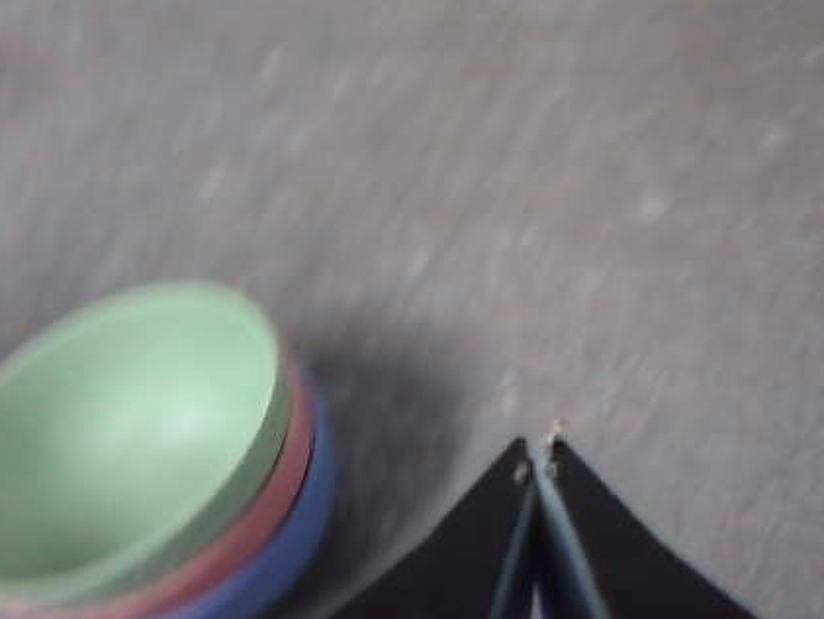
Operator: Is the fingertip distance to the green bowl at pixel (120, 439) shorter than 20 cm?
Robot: No
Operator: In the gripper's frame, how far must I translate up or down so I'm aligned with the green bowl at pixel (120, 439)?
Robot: 15.4 cm down
